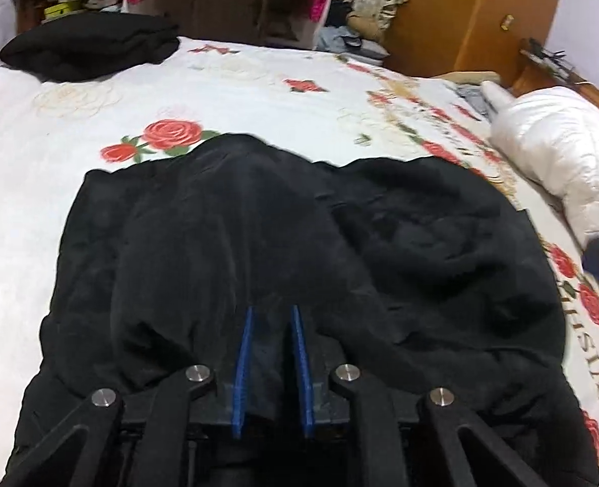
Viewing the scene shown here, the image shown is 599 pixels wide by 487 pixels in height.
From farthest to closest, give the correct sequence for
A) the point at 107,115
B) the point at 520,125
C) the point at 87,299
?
1. the point at 520,125
2. the point at 107,115
3. the point at 87,299

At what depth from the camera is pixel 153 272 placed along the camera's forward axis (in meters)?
0.138

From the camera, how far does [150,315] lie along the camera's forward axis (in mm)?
125

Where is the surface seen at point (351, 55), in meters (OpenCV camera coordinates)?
(0.285, -0.939, 1.349)

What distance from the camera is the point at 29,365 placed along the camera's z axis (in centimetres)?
14.4

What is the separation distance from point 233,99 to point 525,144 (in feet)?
2.386

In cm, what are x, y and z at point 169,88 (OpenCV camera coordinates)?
(-24.3, -29.6, 50.1)

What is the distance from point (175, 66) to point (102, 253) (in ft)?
2.057

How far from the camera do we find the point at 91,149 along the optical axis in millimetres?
322

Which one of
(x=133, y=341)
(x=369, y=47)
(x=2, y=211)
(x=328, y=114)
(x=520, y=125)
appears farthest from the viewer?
(x=369, y=47)

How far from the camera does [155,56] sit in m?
0.597

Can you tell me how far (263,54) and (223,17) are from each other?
764mm

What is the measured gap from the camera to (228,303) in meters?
0.136

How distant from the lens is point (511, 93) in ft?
3.630

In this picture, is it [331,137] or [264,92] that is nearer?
[331,137]

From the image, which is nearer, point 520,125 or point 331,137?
point 331,137

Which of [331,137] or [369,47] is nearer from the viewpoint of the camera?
[331,137]

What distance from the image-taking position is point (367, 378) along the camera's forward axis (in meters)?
0.076

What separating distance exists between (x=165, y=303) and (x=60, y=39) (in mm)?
650

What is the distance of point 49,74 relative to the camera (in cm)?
40.3

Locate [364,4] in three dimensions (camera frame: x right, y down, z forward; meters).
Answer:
(0.422, -1.378, 1.387)

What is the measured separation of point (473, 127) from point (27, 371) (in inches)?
45.74

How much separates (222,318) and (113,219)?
118mm
